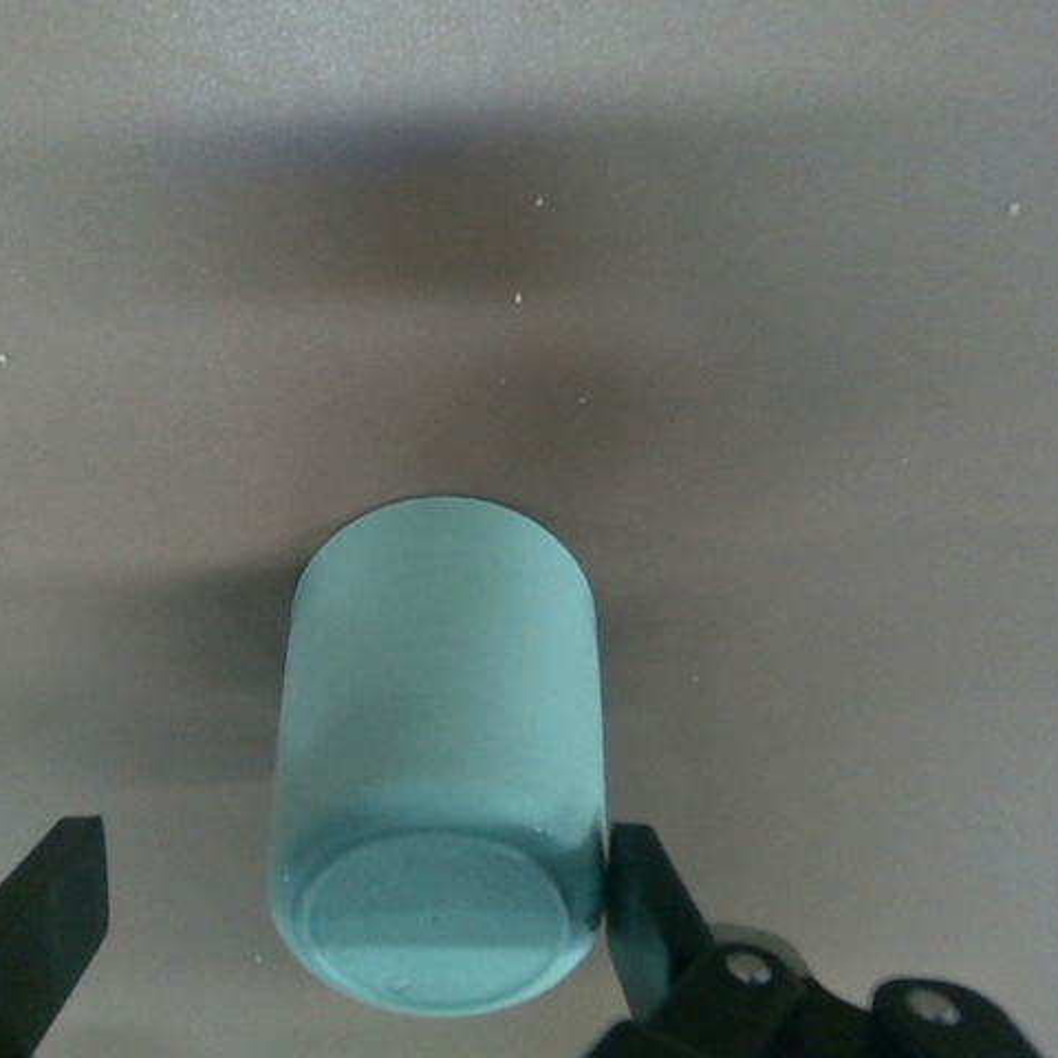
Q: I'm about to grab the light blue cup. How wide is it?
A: 0.060 m
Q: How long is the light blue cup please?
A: 0.102 m
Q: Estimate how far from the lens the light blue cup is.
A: 0.131 m
